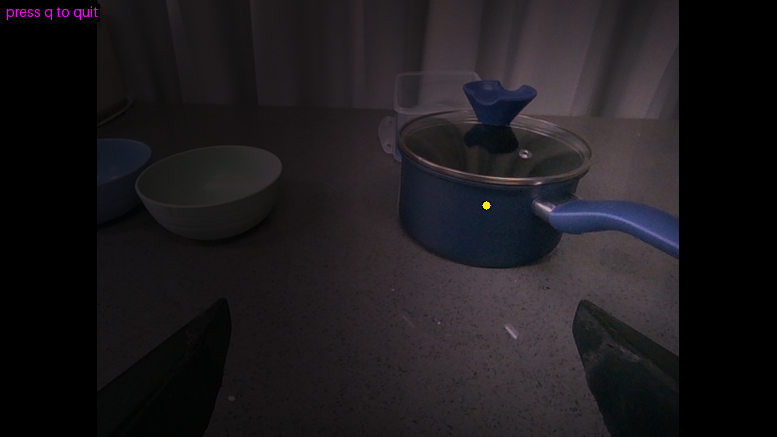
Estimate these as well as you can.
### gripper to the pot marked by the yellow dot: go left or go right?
I'd say right.

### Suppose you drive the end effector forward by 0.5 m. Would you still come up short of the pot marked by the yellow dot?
No.

